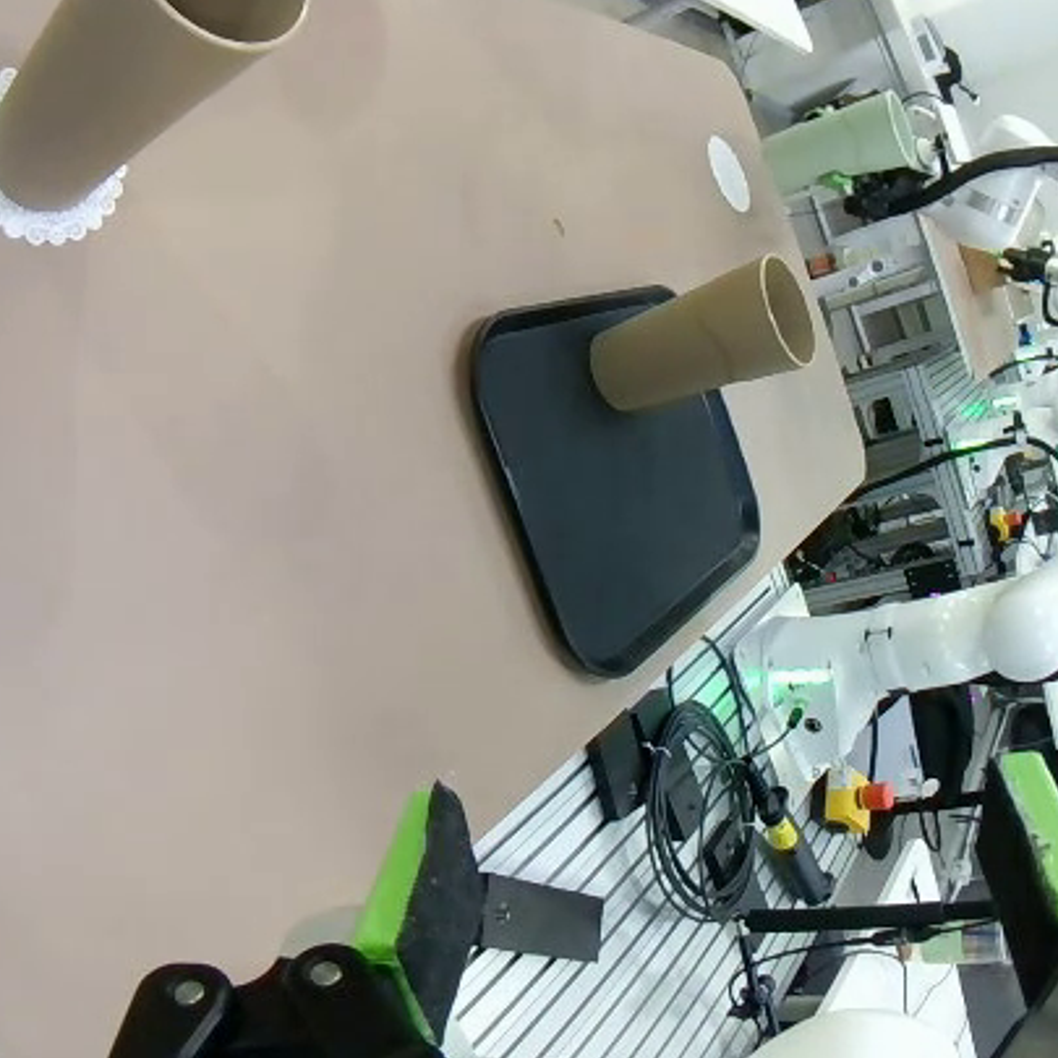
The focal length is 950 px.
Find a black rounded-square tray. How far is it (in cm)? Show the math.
Location: (636, 518)
Edges: (563, 303), (677, 629)
Span in the image = sqrt((677 - 563)^2 + (629 - 303)^2) = 345 px
True span: about 26.6 cm
Depth = focal length * true span / span in the image = 950 * 26.6 / 345 = 73.2 cm
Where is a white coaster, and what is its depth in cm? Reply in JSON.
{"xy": [37, 225], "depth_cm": 35.3}
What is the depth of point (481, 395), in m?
0.59
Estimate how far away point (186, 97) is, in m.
0.30
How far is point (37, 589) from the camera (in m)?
0.33
